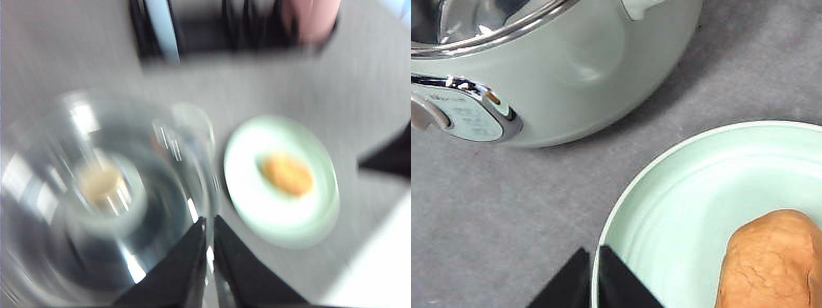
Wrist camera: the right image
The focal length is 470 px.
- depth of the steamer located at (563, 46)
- about 26.1 centimetres
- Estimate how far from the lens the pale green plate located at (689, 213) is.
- about 31.5 centimetres
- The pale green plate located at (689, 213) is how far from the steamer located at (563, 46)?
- about 13.6 centimetres
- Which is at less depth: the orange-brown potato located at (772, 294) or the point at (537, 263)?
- the orange-brown potato located at (772, 294)
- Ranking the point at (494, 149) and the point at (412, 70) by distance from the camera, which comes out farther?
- the point at (494, 149)
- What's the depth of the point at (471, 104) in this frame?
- about 28.4 centimetres
